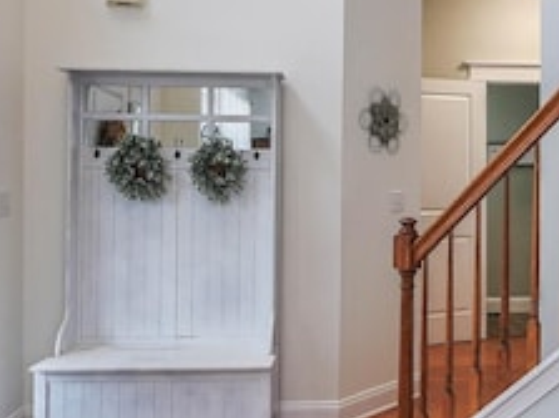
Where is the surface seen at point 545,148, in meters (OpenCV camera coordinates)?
(1.19, -0.27, 2.99)

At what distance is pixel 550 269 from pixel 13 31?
8.94 feet

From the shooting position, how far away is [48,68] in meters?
3.68

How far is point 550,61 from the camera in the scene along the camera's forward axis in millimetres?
2947

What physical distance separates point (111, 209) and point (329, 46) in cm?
133

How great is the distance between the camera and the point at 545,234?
9.77 ft

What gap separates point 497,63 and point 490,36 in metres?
0.23

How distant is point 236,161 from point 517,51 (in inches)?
108

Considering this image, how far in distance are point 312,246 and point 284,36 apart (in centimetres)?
106

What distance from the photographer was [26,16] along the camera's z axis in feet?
12.1

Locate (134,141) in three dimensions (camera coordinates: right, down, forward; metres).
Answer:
(-0.65, -0.32, 3.50)

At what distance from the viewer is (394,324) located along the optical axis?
3870 mm

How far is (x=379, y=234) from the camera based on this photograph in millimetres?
3749

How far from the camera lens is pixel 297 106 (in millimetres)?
3545

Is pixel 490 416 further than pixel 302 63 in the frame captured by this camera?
No

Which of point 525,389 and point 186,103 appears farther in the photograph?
point 186,103

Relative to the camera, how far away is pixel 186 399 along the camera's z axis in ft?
10.6

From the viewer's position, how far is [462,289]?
5.04m

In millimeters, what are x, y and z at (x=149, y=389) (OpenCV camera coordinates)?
(-535, 780, 3238)

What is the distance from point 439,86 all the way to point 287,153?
195 cm

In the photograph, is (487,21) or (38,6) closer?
(38,6)

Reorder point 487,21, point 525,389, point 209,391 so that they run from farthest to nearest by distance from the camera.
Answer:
point 487,21 > point 209,391 > point 525,389

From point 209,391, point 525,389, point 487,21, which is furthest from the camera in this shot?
point 487,21
